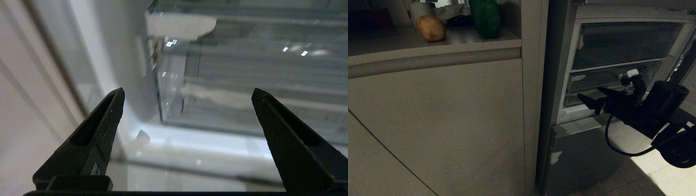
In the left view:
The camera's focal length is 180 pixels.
How far does point (125, 142) lie from the point of view of this shot? Roughly is fine.
Answer:
20 cm
How far does point (16, 18) lie from the point of view of this shot? Roughly is fine.
Answer:
14 cm
How far does point (151, 177) lie from the point of view of this shot? Roughly is fine.
Answer:
21 cm
How far does point (138, 130) lie from the point of view of this shot? Roughly is fine.
Answer:
20 cm
How far does point (73, 123) lie from the point of view of this shot? Roughly is fine.
Answer:
23 cm
How far does point (173, 180) lie from the point of view of this shot? Roughly is fine.
Answer:
21 cm
Is point (244, 179) at less than 31 cm from the camera? (yes/no)
Answer:
Yes
